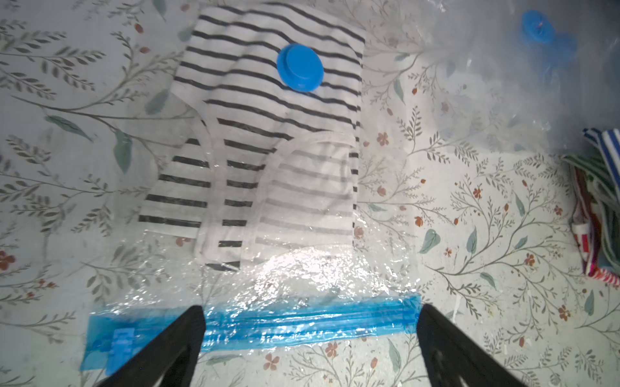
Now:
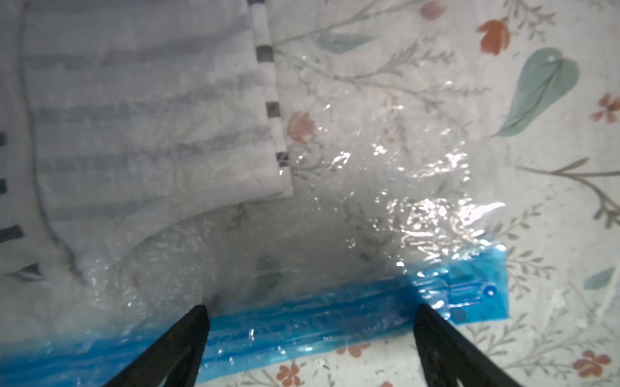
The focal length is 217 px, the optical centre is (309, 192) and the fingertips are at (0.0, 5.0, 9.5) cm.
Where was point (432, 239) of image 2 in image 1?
[397, 287]
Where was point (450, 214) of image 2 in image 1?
[403, 278]
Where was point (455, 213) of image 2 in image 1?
[404, 278]
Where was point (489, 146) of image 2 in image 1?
[416, 255]
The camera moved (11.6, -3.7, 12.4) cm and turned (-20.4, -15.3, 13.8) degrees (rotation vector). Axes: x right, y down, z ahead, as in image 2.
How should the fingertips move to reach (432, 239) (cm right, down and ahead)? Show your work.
Same point in image 1: (397, 287)
Lens distortion: small, but non-square pixels can throw off triangulation
Depth ≈ 9.2 cm
Right of the camera = (x - centre x) * depth / focal length = (432 - 309) * 9.2 / 217 = 5.2 cm
Down from the camera = (y - centre y) * depth / focal length = (239 - 192) * 9.2 / 217 = 2.0 cm
Offset = (right, down, depth) - fingertips = (5.2, 2.0, 9.2) - (0.0, 5.0, 9.5) = (5.2, -3.0, -0.3) cm
Between the fingers? no
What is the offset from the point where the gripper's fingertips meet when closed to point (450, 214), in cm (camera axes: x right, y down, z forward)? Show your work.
Same point in image 1: (403, 278)
Lens distortion: small, but non-square pixels can throw off triangulation
Depth ≈ 9.0 cm
Right of the camera = (x - centre x) * depth / focal length = (450 - 309) * 9.0 / 217 = 5.8 cm
Down from the camera = (y - centre y) * depth / focal length = (214 - 192) * 9.0 / 217 = 0.9 cm
Offset = (right, down, depth) - fingertips = (5.8, 0.9, 9.0) - (0.0, 5.0, 9.5) = (5.8, -4.1, -0.5) cm
Between the fingers? no
